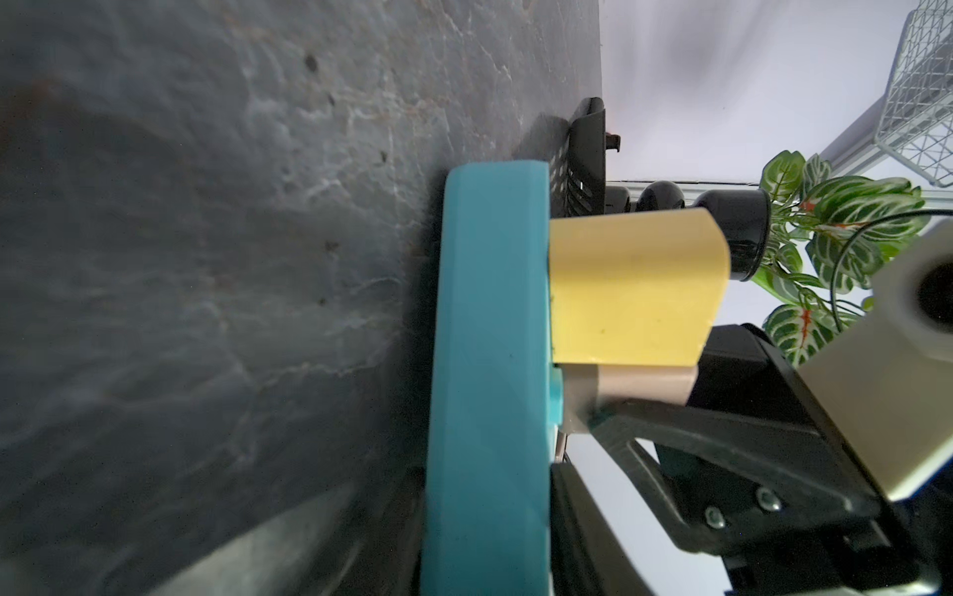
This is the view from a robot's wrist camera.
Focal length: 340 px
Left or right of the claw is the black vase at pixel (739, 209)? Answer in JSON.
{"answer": "right"}
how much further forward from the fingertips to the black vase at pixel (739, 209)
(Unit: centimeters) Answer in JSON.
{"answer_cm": 26.5}
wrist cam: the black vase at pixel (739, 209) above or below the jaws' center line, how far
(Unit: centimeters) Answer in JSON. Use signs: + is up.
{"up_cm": 0.9}
